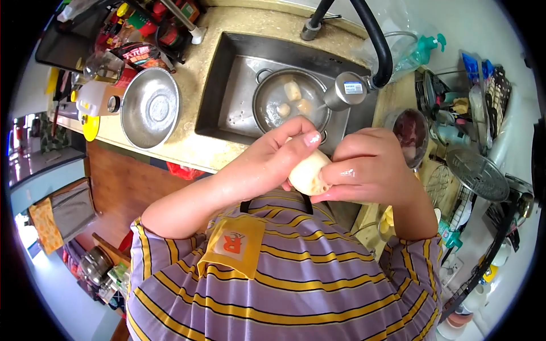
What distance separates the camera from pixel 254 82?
68.3cm

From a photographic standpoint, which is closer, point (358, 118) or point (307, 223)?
point (307, 223)

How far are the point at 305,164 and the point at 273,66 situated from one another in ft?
2.177

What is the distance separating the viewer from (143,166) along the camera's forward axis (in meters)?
1.500

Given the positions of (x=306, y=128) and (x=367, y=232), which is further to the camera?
(x=367, y=232)

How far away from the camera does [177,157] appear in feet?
1.698

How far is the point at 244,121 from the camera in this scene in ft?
2.402

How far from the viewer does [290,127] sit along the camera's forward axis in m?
0.204

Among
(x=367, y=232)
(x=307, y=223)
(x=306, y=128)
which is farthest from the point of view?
(x=367, y=232)

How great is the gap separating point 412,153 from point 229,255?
0.628 meters

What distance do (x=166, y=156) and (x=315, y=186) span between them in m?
0.538

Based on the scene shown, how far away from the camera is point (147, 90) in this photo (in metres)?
0.425

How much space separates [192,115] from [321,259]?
0.513 m

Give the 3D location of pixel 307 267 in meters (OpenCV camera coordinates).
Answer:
(0.041, 0.145, 0.209)

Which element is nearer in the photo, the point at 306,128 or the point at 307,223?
the point at 306,128

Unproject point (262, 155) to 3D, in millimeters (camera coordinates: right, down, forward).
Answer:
(-16, -7, 185)

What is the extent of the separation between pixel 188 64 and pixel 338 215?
0.950 m

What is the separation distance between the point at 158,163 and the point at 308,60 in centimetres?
183.3

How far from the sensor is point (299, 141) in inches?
6.15

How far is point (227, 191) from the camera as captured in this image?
7.34 inches

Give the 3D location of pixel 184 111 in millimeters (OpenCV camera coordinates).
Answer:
(-296, -162, 481)

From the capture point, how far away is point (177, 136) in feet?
1.648

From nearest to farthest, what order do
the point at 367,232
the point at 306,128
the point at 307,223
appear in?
the point at 306,128, the point at 307,223, the point at 367,232
